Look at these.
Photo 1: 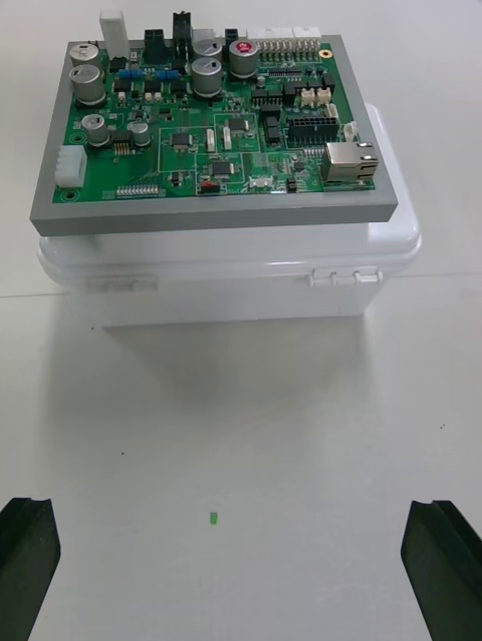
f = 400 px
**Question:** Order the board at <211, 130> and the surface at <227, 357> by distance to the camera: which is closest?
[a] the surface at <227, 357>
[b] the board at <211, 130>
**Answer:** [b]

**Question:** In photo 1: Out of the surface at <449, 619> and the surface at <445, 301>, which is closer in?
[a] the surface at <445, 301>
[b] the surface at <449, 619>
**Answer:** [b]

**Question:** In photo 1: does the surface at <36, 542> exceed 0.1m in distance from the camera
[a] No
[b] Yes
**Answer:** [a]

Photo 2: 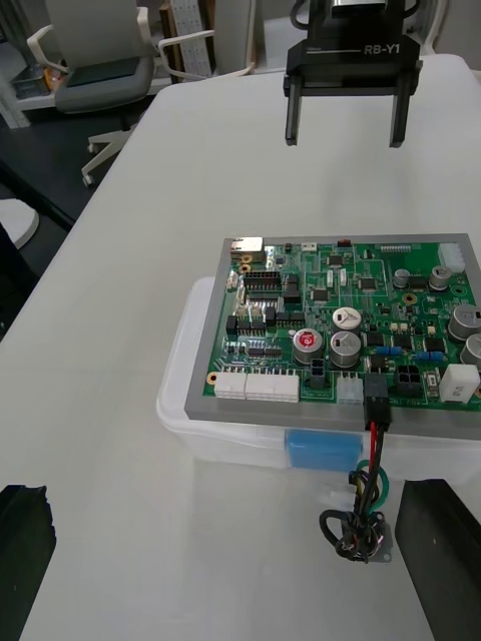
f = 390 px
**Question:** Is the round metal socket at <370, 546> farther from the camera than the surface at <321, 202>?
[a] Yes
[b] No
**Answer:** [b]

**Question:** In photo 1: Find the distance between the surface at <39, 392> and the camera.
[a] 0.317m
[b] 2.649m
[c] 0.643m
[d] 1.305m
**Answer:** [a]

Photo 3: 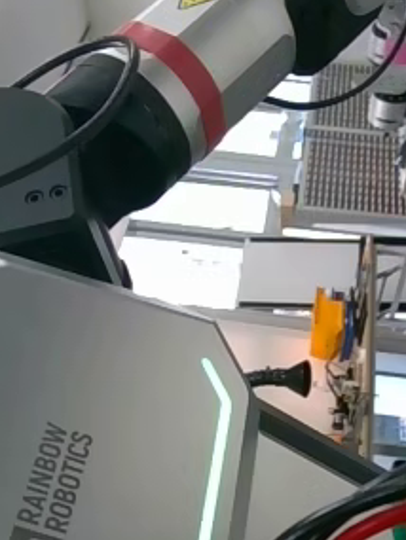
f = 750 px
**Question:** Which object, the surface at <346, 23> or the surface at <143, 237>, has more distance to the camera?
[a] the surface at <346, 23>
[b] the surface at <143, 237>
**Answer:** [b]

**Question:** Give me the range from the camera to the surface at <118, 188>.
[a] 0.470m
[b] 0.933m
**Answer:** [a]

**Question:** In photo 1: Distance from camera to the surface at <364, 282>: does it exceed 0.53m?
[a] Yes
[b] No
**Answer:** [b]

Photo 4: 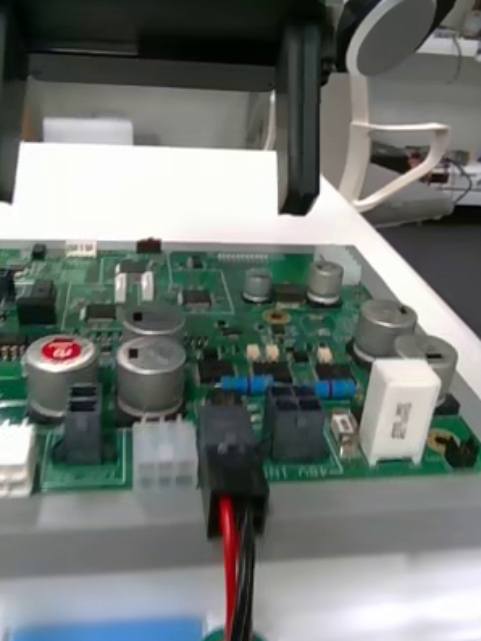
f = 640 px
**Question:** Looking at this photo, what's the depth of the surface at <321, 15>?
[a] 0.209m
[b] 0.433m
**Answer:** [a]

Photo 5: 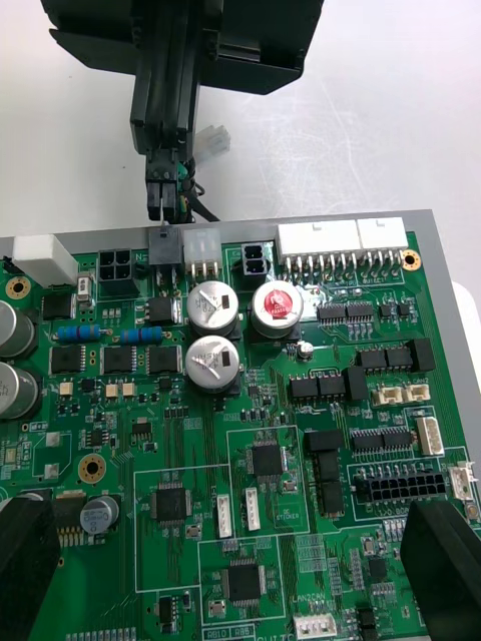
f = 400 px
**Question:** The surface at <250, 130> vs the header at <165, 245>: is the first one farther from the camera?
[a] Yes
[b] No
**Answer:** [a]

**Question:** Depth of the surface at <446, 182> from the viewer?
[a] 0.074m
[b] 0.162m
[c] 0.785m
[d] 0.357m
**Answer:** [d]

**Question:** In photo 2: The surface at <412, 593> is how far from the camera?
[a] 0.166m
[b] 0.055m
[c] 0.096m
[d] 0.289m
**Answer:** [d]

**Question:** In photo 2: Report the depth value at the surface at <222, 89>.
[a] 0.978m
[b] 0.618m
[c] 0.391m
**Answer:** [a]

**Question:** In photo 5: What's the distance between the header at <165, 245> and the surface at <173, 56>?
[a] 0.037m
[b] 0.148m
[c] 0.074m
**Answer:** [c]

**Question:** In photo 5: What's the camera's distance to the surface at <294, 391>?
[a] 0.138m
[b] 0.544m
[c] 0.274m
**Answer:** [a]

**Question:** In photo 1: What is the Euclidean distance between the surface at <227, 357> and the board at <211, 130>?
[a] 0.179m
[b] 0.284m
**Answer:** [a]

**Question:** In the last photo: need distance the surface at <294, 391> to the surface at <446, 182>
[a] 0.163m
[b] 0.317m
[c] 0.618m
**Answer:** [b]

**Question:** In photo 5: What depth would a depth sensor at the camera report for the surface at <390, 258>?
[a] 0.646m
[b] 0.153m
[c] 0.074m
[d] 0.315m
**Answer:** [b]

